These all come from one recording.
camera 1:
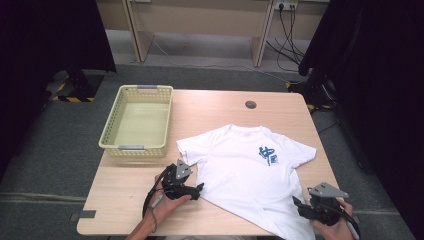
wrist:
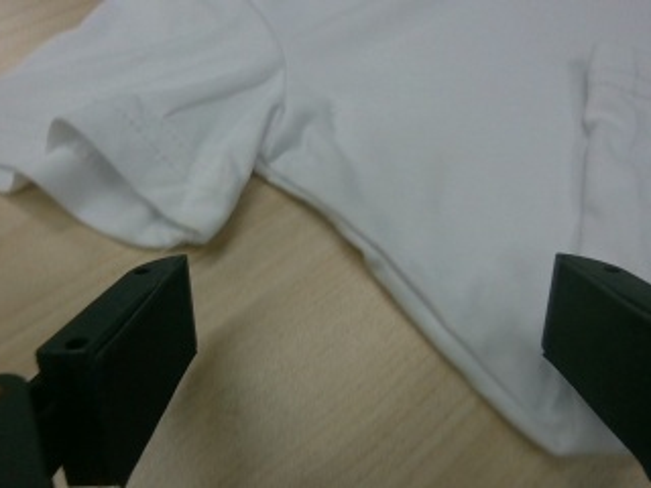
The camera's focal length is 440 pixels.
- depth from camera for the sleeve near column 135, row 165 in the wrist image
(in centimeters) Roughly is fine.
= 14
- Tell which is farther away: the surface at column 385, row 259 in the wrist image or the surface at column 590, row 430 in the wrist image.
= surface at column 385, row 259 in the wrist image
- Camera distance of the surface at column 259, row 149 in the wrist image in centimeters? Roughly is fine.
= 15
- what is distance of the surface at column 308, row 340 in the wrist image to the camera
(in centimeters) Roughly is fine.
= 12
